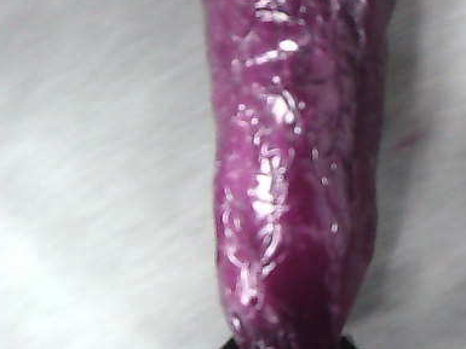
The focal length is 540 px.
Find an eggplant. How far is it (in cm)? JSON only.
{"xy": [298, 187], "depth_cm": 9.7}
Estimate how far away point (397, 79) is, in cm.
12.9
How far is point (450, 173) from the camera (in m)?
0.129
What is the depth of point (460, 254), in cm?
12.9
